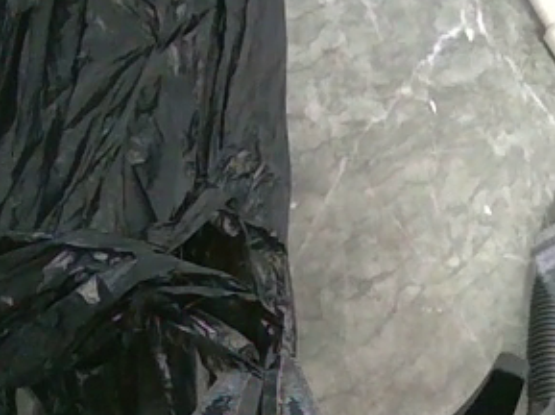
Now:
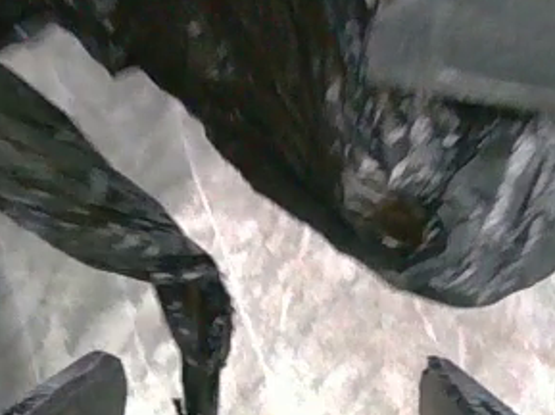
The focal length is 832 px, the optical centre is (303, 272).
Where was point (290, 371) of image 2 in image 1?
out of view
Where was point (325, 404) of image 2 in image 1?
out of view
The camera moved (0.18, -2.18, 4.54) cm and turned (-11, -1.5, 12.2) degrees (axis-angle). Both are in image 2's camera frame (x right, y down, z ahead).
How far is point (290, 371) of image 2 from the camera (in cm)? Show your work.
Same point in image 1: out of view, so can't triangulate
Estimated depth ≈ 30.4 cm
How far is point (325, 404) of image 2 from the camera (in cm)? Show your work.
Same point in image 1: out of view, so can't triangulate
Estimated depth ≈ 30.8 cm
